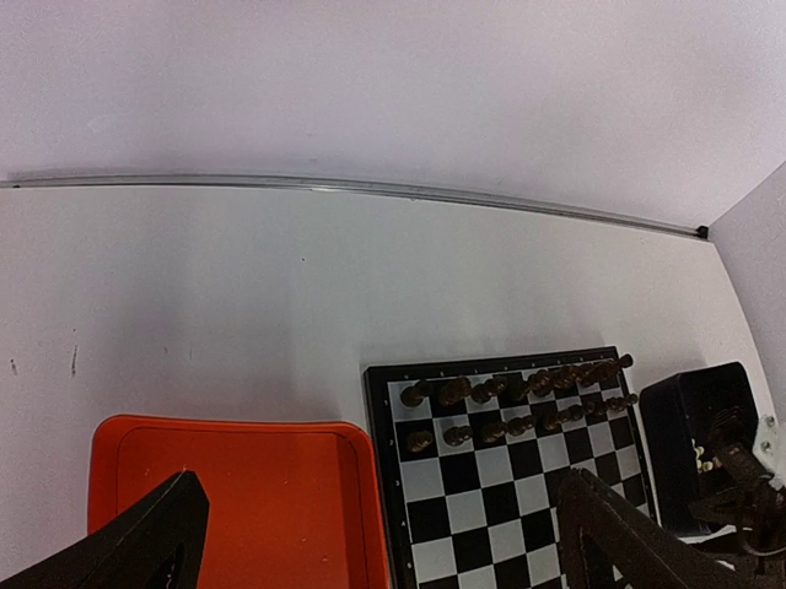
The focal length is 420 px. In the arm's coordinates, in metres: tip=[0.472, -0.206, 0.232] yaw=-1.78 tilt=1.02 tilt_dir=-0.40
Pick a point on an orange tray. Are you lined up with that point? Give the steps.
Orange tray: at (290, 487)
Going straight down, the gripper lands at: (292, 509)
Gap right in the image: about -0.002 m
Gap up in the image: about 0.016 m
Image right, in the arm's axes = (cos(yaw), sin(yaw)) = (cos(-1.78), sin(-1.78)) = (-0.208, -0.978)
Image up, in the arm's axes = (-sin(yaw), cos(yaw)) = (0.978, -0.208)
Move = gap right * image right + gap up * image up = -0.002 * (-0.208, -0.978) + 0.016 * (0.978, -0.208) = (0.016, -0.001) m
Target = tip + move = (0.472, -0.206) + (0.016, -0.001) = (0.488, -0.207) m
Distance to move = sqrt(0.016^2 + (-0.001)^2) = 0.016 m
Lined up (within 0.02 m)? 0.016 < 0.02, so yes
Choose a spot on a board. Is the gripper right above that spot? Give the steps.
Board: at (470, 508)
Going straight down, the gripper lands at: (292, 509)
Gap right in the image: about 0.136 m
Gap up in the image: about 0.001 m
Image right, in the arm's axes = (cos(yaw), sin(yaw)) = (cos(-1.78), sin(-1.78)) = (-0.208, -0.978)
Image up, in the arm's axes = (-sin(yaw), cos(yaw)) = (0.978, -0.208)
Move = gap right * image right + gap up * image up = 0.136 * (-0.208, -0.978) + 0.001 * (0.978, -0.208) = (-0.027, -0.133) m
Target = tip + move = (0.472, -0.206) + (-0.027, -0.133) = (0.445, -0.339) m
Distance to move = sqrt((-0.027)^2 + (-0.133)^2) = 0.136 m
Lined up (within 0.02 m)? 0.136 >= 0.02, so no
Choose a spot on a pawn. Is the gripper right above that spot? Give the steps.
Pawn: at (455, 436)
Going straight down, the gripper lands at: (292, 509)
Gap right in the image: about 0.116 m
Gap up in the image: about 0.058 m
Image right, in the arm's axes = (cos(yaw), sin(yaw)) = (cos(-1.78), sin(-1.78)) = (-0.208, -0.978)
Image up, in the arm's axes = (-sin(yaw), cos(yaw)) = (0.978, -0.208)
Move = gap right * image right + gap up * image up = 0.116 * (-0.208, -0.978) + 0.058 * (0.978, -0.208) = (0.033, -0.126) m
Target = tip + move = (0.472, -0.206) + (0.033, -0.126) = (0.505, -0.332) m
Distance to move = sqrt(0.033^2 + (-0.126)^2) = 0.130 m
Lined up (within 0.02 m)? 0.130 >= 0.02, so no
